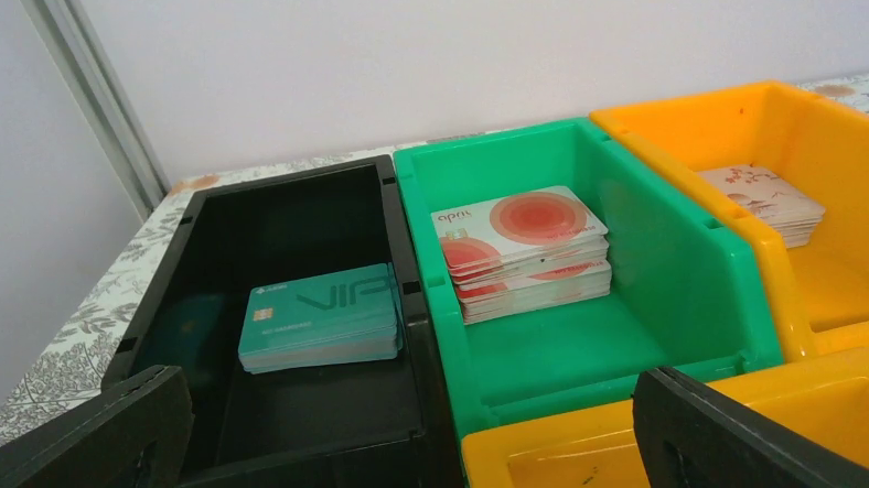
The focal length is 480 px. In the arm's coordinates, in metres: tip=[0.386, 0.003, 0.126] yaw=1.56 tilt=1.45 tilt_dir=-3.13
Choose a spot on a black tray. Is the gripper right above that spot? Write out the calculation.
Black tray: at (338, 424)
Spot straight below the gripper: below the image
Gap right in the image ≈ -0.054 m
Gap up in the image ≈ 0.077 m
Image right, in the arm's axes = (cos(yaw), sin(yaw)) = (cos(1.56), sin(1.56)) = (0.011, 1.000)
Image up, in the arm's axes = (-sin(yaw), cos(yaw)) = (-1.000, 0.011)
Move = gap right × image right + gap up × image up = -0.054 × (0.011, 1.000) + 0.077 × (-1.000, 0.011) = (-0.078, -0.053) m
New position = tip + move = (0.386, 0.003) + (-0.078, -0.053) = (0.308, -0.050) m
Distance to move = √((-0.078)² + (-0.053)²) = 0.094 m
Lined up (within 0.02 m)? 0.094 ≥ 0.02, so no
